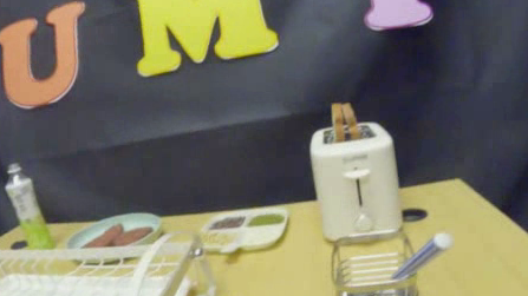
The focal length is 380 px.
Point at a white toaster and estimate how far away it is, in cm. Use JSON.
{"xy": [353, 164], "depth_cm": 51.6}
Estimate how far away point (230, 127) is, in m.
0.844
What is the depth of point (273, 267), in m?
0.494
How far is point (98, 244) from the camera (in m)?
0.622
